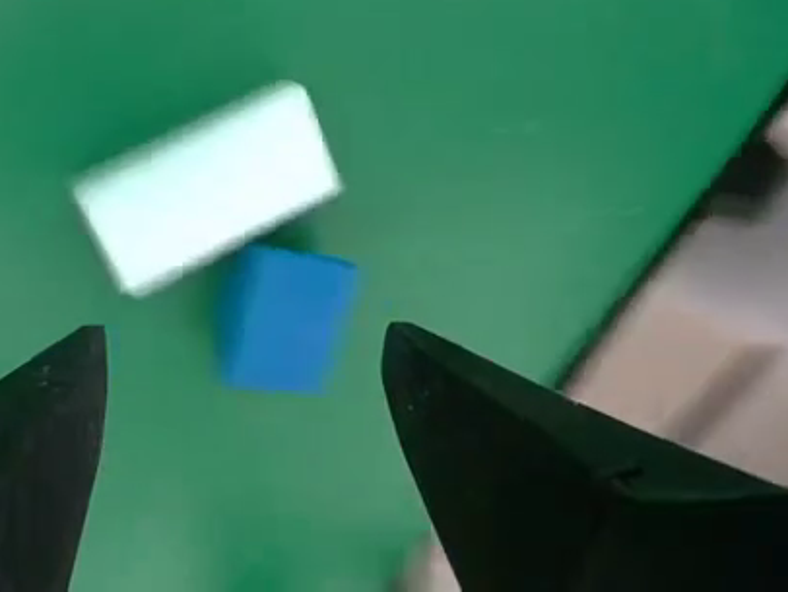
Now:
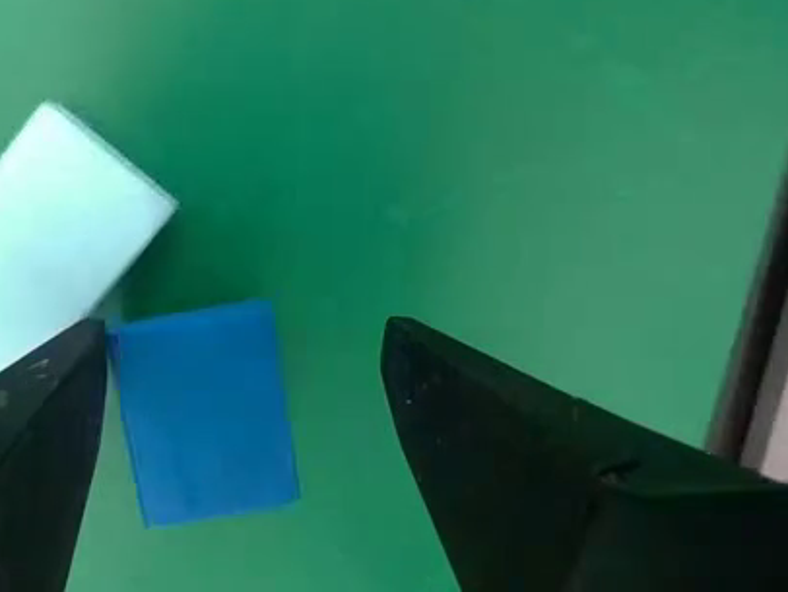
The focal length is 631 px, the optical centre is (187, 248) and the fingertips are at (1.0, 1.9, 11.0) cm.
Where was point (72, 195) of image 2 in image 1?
[285, 158]
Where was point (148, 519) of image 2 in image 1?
[232, 374]
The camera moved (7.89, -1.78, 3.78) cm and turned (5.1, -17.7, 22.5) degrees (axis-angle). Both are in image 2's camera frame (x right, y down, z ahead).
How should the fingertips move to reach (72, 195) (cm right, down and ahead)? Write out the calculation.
Match in image 1: (285, 158)
Lens distortion: small
Without the rotation = (285, 158) rotated by (-5.1, 17.7, -22.5) degrees = (458, 135)
Parallax in x = 458 − 72 = 386 px
Pixels from centre = 458 − 187 = 271 px
Depth = (focal length × move right − pixels from centre × move ahead) / parallax = (631 × 7.89 − 271 × 3.78) / 386 = (4978.59 − 1024.38) / 386 = 3954.21 / 386 = 10.2 cm
Right of the camera = (x − centre x) × depth / focal length = (72 − 187) × 10.2 / 631 = -1.9 cm
Down from the camera = (y − centre y) × depth / focal length = (195 − 248) × 10.2 / 631 = -0.9 cm
Offset = (right, down, depth) − fingertips = (-1.9, -0.9, 10.2) − (1.0, 1.9, 11.0) = (-2.9, -2.8, -0.8) cm
Would the fingertips close on that exact spot? no
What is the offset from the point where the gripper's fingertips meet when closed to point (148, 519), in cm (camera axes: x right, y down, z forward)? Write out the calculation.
Match in image 1: (232, 374)
Lens distortion: small
Without the rotation = (232, 374) rotated by (-5.1, 17.7, -22.5) degrees = (501, 375)
Parallax in x = 501 − 148 = 353 px
Pixels from centre = 501 − 187 = 314 px
Depth = (focal length × move right − pixels from centre × move ahead) / parallax = (631 × 7.89 − 314 × 3.78) / 353 = (4978.59 − 1186.92) / 353 = 3791.67 / 353 = 10.7 cm
Right of the camera = (x − centre x) × depth / focal length = (148 − 187) × 10.7 / 631 = -0.7 cm
Down from the camera = (y − centre y) × depth / focal length = (519 − 248) × 10.7 / 631 = 4.6 cm
Offset = (right, down, depth) − fingertips = (-0.7, 4.6, 10.7) − (1.0, 1.9, 11.0) = (-1.7, 2.7, -0.3) cm
Would the fingertips close on that exact spot? no
